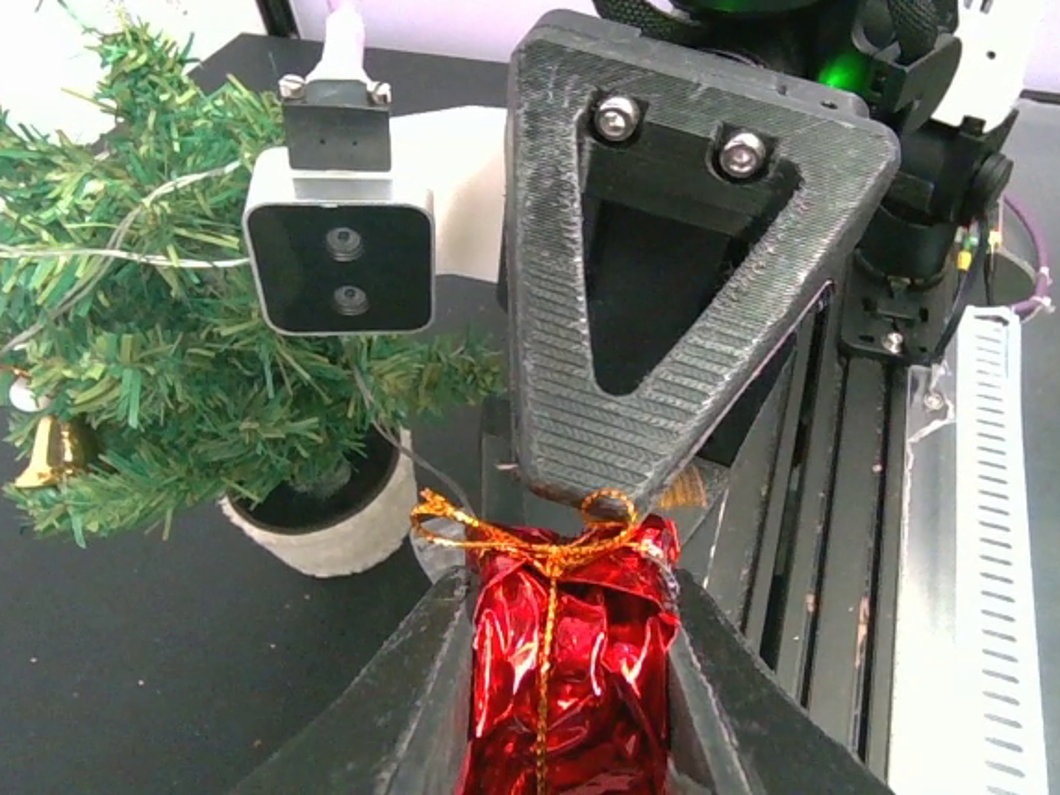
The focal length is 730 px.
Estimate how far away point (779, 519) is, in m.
0.438
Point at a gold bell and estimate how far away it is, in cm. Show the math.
Location: (62, 451)
Edge pixels: (34, 447), (86, 468)
Span in the image = sqrt((86 - 34)^2 + (468 - 447)^2) = 56 px
Real span ≈ 2.2 cm
Depth = focal length * real span / span in the image = 730 * 2.2 / 56 = 28.7 cm
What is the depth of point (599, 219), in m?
0.134
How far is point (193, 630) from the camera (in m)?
0.403
